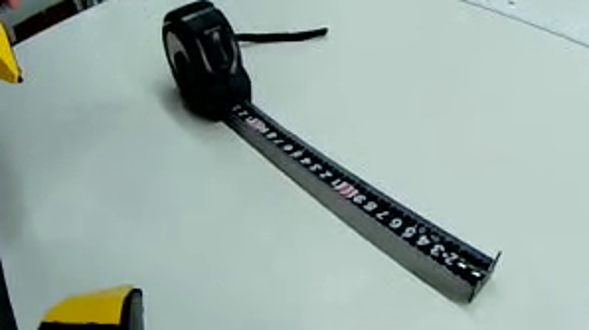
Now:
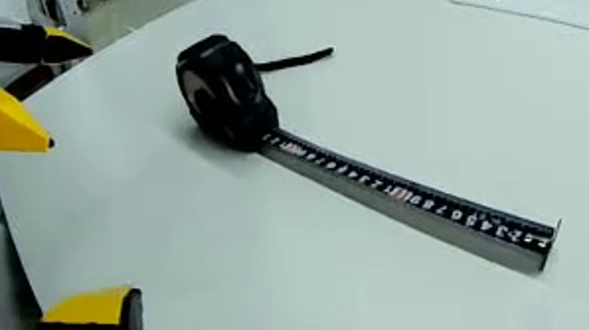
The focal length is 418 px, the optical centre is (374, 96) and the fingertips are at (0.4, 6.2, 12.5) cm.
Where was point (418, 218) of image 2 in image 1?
[357, 218]
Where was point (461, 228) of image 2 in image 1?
[396, 238]
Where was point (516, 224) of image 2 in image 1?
[455, 246]
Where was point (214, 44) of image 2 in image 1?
[199, 9]
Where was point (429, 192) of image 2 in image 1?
[375, 194]
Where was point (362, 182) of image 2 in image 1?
[313, 171]
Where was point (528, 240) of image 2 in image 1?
[462, 266]
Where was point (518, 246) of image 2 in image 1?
[450, 270]
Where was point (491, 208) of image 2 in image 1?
[432, 223]
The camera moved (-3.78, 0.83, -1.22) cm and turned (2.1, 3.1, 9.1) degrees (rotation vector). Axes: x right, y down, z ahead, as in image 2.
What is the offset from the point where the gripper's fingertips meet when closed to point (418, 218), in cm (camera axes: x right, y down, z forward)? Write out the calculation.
Match in image 1: (357, 218)
Lens distortion: small
Without the rotation = (357, 218) rotated by (-2.1, -3.1, -9.1) degrees = (355, 238)
Disparity in x = 355 - 418 = -63 px
Pixels from centre = 355 - 374 = -19 px
Depth = (focal length * move right - pixels from centre * move ahead) / disparity = (418 * (-3.78) - (-19) * (-1.22)) / (-63) = (-1580.04 - 23.18) / (-63) = -1603.22 / (-63) = 25.4 cm
Right of the camera ≈ 2.7 cm
Down from the camera ≈ 7.6 cm
Offset = (right, down, depth) - fingertips = (2.7, 7.6, 25.4) - (0.4, 6.2, 12.5) = (2.3, 1.4, 12.9) cm
Between the fingers? no
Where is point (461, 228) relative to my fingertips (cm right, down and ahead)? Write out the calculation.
Match in image 1: (396, 238)
Lens distortion: small
Without the rotation = (396, 238) rotated by (-2.1, -3.1, -9.1) degrees = (397, 251)
Disparity in x = 397 - 461 = -64 px
Pixels from centre = 397 - 374 = 23 px
Depth = (focal length * move right - pixels from centre * move ahead) / disparity = (418 * (-3.78) - 23 * (-1.22)) / (-64) = (-1580.04 - (-28.06)) / (-64) = -1551.98 / (-64) = 24.2 cm
Right of the camera ≈ 5.3 cm
Down from the camera ≈ 8.0 cm
Offset = (right, down, depth) - fingertips = (5.3, 8.0, 24.2) - (0.4, 6.2, 12.5) = (4.9, 1.8, 11.7) cm
Between the fingers? no
